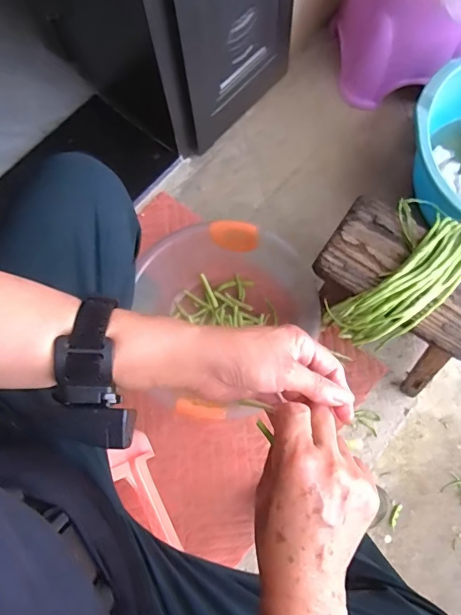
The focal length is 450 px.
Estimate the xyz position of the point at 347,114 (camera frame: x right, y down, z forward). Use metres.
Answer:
(0.221, -0.356, 0.851)

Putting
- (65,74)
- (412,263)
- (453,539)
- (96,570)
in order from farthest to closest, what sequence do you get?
(65,74)
(453,539)
(412,263)
(96,570)

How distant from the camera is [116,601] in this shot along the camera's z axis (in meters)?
0.299

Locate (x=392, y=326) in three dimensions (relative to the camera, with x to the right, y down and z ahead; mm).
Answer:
(225, 28, 601)

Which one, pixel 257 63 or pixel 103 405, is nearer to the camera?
pixel 103 405

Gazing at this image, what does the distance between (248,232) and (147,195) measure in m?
0.219

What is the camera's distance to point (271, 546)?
0.861ft

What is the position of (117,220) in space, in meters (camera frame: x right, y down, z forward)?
(-0.109, -0.083, 0.459)

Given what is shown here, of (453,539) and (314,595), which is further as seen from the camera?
(453,539)

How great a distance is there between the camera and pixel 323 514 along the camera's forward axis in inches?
10.27

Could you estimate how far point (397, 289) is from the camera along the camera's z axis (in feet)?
1.934

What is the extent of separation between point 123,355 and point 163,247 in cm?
43.5

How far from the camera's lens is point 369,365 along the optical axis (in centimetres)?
77.5

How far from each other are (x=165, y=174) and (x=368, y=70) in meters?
0.395

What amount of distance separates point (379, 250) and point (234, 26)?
0.385 m

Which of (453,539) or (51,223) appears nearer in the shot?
(51,223)

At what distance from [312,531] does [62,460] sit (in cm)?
19.4

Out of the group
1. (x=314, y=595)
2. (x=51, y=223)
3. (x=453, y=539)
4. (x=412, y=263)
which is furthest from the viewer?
(x=453, y=539)

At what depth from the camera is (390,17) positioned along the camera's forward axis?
2.368 ft

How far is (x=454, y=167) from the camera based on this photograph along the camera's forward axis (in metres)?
0.782

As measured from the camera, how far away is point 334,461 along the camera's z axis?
0.270m

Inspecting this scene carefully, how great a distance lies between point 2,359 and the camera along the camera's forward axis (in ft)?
0.904

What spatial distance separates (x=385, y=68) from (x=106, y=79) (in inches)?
18.85
